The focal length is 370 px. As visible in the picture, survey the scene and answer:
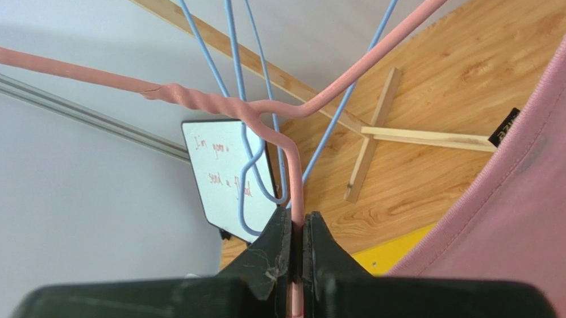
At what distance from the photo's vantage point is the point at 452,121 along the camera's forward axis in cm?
58.1

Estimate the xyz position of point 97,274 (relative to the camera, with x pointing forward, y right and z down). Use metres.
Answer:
(0.872, -0.436, 0.273)

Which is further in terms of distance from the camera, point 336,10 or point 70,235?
point 70,235

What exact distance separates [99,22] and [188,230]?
1.897 feet

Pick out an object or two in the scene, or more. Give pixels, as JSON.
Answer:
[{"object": "shirt", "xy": [558, 191]}]

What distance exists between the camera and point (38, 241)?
824 mm

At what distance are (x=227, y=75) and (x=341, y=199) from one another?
14.95 inches

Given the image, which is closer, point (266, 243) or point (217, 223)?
point (266, 243)

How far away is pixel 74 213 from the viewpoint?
0.891 m

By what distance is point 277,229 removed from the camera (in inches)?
4.49

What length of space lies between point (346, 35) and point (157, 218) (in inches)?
27.00

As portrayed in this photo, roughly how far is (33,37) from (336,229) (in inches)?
28.34

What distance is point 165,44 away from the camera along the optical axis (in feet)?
2.534

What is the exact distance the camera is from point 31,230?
0.823m

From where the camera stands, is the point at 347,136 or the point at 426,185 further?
the point at 347,136

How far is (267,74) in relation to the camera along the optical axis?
54.9 centimetres

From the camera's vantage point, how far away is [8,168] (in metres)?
0.839

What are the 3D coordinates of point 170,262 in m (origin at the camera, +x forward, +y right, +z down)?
(0.994, -0.301, 0.279)
